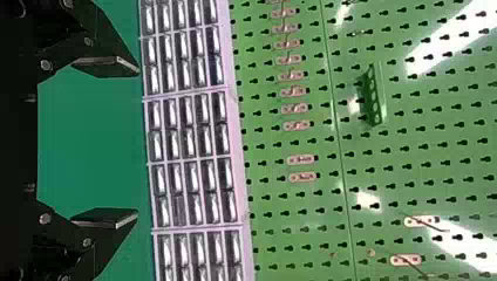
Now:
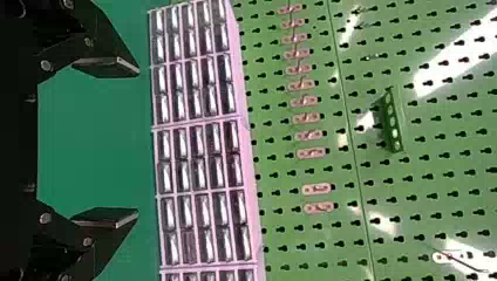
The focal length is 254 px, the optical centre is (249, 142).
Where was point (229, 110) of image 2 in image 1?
[217, 82]
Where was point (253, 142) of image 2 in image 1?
[241, 114]
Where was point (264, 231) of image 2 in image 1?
[250, 198]
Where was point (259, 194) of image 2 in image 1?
[246, 165]
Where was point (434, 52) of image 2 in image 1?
[417, 29]
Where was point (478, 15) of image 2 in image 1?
out of view
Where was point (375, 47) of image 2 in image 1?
[361, 23]
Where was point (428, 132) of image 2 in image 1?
[407, 107]
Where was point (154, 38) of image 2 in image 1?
[143, 8]
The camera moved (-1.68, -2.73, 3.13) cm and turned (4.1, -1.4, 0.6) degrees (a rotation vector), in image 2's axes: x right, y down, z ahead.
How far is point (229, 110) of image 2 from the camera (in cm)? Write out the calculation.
In image 1: (217, 82)
Lens distortion: small
Without the rotation = (217, 82) rotated by (-4.1, 1.4, -0.6) degrees = (223, 101)
Disparity in y = 101 - 110 = -9 px, too small to triangulate
Depth: about 59.8 cm
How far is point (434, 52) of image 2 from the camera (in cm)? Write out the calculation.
In image 1: (417, 29)
Lens distortion: small
Without the rotation = (417, 29) rotated by (-4.1, 1.4, -0.6) degrees = (420, 47)
Disparity in x = 420 - 434 = -14 px
Pixels from centre = 420 - 249 = 171 px
Depth = (focal length * move right - pixels from centre * move ahead) / disparity = (254 * (-1.68) - 171 * 3.13) / (-14) = (-426.72 - 535.23) / (-14) = -961.95 / (-14) = 68.7 cm
